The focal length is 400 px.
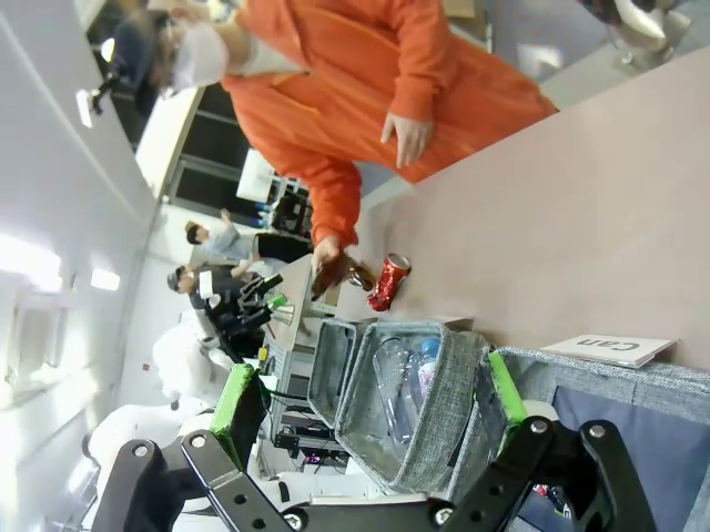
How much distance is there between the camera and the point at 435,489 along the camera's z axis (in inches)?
17.95

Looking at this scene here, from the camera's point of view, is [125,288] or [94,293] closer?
[94,293]

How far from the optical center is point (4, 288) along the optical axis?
6.117 ft

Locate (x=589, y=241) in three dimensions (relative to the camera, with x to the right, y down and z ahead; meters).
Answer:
(0.266, -0.037, 0.407)

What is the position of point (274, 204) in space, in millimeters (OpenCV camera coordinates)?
(-973, -832, 4750)

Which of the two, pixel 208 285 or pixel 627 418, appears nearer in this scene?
pixel 627 418

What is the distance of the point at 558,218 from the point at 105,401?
5.352 m

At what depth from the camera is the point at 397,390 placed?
27.62 inches

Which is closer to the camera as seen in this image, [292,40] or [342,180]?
[292,40]

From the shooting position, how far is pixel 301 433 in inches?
87.66

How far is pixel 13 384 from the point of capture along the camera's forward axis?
6.644ft

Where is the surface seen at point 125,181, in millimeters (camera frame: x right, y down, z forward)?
(-2436, -983, 3748)

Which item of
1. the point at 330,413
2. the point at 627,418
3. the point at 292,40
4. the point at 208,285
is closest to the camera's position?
the point at 627,418

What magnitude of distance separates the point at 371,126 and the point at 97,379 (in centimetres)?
452.1

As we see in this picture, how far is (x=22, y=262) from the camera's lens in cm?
204.8

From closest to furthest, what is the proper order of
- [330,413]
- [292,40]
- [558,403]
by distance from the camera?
[558,403] < [292,40] < [330,413]

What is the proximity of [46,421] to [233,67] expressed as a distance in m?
3.466

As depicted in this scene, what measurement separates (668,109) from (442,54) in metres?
0.416

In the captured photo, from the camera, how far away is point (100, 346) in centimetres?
387.8

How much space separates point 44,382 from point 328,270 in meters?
3.055

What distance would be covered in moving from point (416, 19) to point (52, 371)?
3.612 m

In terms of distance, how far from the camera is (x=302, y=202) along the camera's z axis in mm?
4815

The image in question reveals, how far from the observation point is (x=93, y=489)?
3614 millimetres
